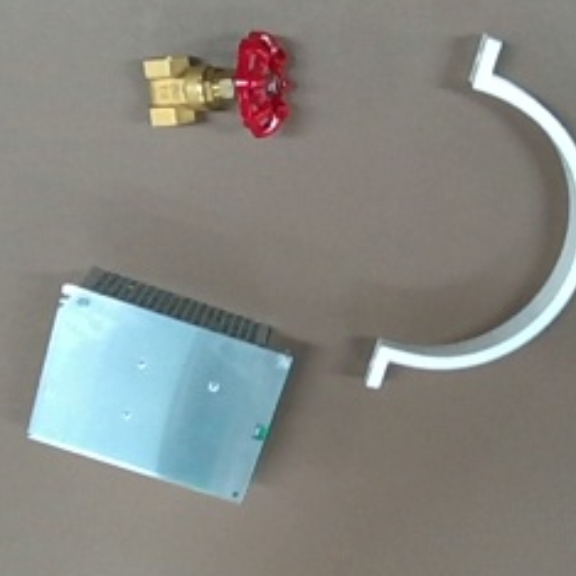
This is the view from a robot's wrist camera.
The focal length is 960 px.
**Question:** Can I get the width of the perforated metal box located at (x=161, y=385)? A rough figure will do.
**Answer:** Probably around 13cm.

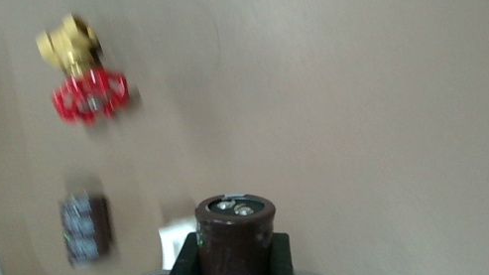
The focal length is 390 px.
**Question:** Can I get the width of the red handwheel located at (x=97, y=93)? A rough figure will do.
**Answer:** Probably around 5cm.

